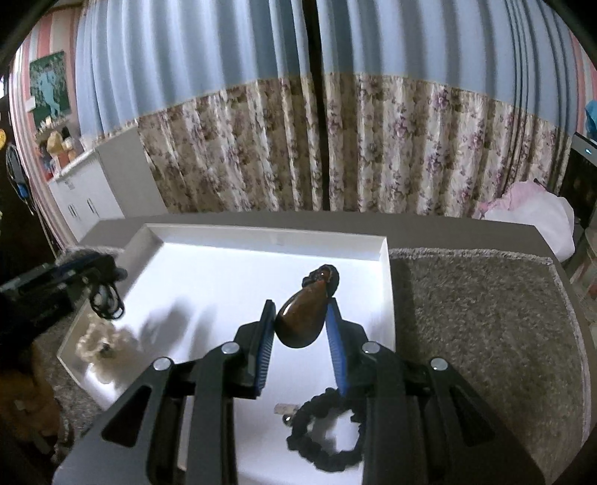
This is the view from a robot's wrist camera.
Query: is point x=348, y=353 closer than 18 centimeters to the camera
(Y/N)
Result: Y
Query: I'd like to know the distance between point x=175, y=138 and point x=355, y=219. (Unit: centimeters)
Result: 150.6 centimeters
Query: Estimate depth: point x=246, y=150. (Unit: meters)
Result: 1.315 meters
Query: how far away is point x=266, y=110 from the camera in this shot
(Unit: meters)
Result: 1.106 meters
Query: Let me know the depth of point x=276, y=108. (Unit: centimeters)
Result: 111.4 centimeters
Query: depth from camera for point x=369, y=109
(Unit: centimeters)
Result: 103.9 centimeters
